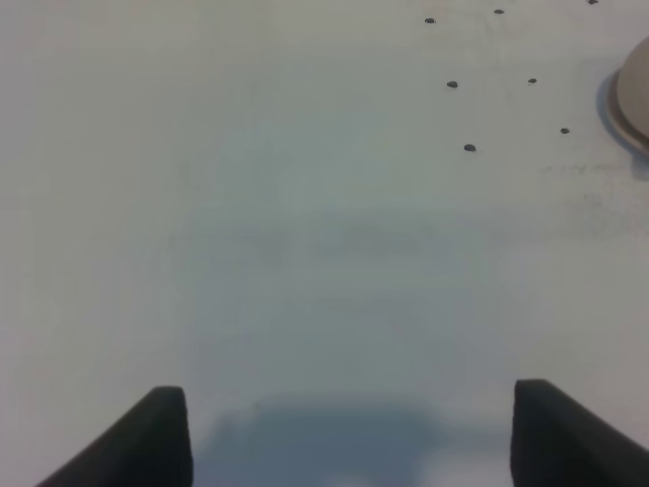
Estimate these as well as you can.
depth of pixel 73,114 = 433 millimeters
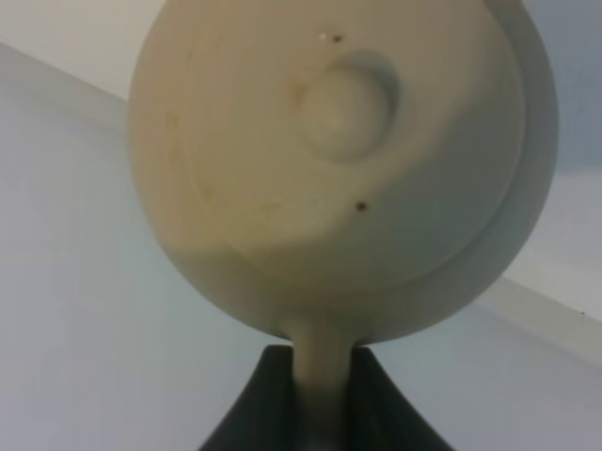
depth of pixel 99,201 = 308 millimeters
